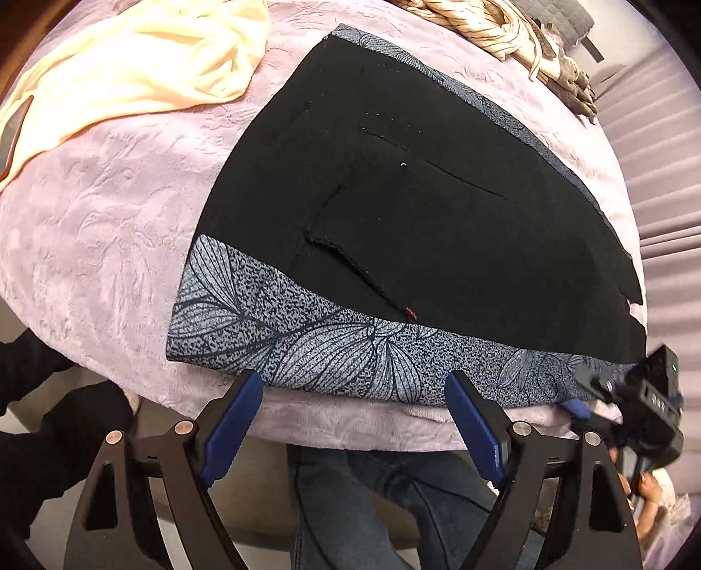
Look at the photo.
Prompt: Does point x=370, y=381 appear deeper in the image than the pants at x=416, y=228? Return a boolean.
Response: false

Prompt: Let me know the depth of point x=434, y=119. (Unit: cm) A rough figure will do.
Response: 20 centimeters

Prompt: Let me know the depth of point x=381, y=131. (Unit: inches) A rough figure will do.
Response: 7 inches

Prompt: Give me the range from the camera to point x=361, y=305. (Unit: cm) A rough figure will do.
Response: 17 centimeters

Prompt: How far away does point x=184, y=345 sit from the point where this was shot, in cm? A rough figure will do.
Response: 11 centimeters

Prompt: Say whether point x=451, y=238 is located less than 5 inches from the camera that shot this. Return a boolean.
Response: false

